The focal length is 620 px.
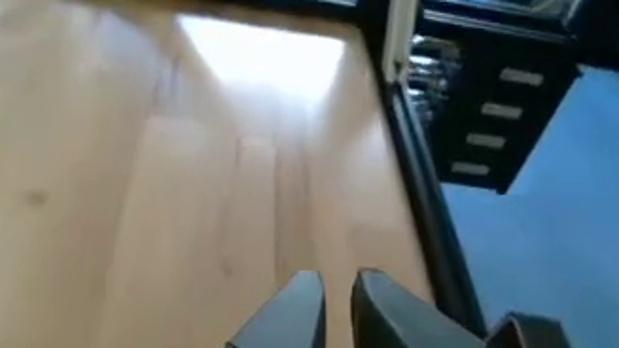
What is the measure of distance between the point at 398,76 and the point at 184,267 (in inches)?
12.81

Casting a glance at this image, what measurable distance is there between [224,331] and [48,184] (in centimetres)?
15.6

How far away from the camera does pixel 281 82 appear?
0.556 m

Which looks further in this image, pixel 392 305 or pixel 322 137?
pixel 322 137

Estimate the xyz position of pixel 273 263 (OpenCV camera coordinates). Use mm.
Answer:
(-23, 56, 381)

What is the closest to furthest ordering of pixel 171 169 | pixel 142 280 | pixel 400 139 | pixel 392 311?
pixel 392 311 → pixel 142 280 → pixel 171 169 → pixel 400 139

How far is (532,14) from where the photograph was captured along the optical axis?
2.549 ft

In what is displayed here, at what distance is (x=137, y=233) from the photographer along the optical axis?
372 mm

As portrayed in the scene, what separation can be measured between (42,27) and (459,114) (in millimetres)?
488

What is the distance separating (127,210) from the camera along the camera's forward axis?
38.4cm

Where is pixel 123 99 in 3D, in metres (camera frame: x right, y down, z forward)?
(-0.148, -0.059, 0.478)

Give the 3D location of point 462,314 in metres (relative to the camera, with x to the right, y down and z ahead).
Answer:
(0.092, 0.085, 0.375)

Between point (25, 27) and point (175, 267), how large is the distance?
0.300 meters

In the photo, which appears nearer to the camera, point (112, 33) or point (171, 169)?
point (171, 169)

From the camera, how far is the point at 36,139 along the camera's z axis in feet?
1.368

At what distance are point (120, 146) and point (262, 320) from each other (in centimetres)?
37.5

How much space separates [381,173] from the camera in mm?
485

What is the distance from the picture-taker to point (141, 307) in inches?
13.00

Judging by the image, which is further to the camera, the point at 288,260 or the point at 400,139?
the point at 400,139

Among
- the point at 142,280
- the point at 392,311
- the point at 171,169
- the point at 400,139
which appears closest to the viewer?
the point at 392,311

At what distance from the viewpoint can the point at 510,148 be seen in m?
0.812

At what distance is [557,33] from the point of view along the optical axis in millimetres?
768

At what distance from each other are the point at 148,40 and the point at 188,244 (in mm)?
256
